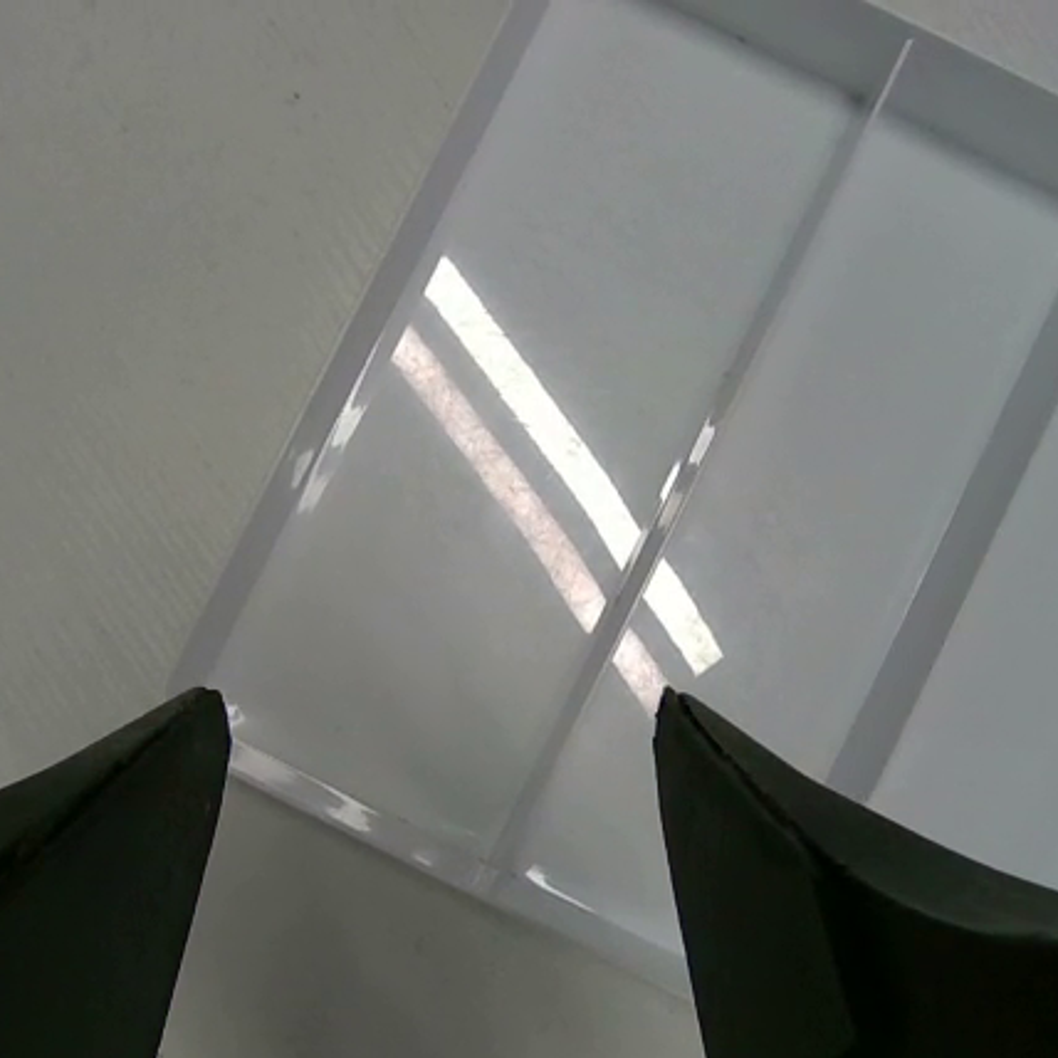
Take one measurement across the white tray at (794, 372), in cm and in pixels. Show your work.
Physical span ≈ 27.4 cm
Edge pixels: (633, 968), (1057, 97)
Span in the image = sqrt((1057 - 633)^2 + (968 - 97)^2) = 969 px
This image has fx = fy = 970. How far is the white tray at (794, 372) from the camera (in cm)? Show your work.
Depth = focal length * physical span / span in the image = 970 * 27.4 / 969 = 27.4 cm
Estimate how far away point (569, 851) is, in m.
0.288
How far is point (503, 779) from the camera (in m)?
0.289
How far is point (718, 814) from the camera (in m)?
0.113
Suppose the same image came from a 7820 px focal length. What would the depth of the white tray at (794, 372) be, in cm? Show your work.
Depth = focal length * physical span / span in the image = 7820 * 27.4 / 969 = 221.1 cm
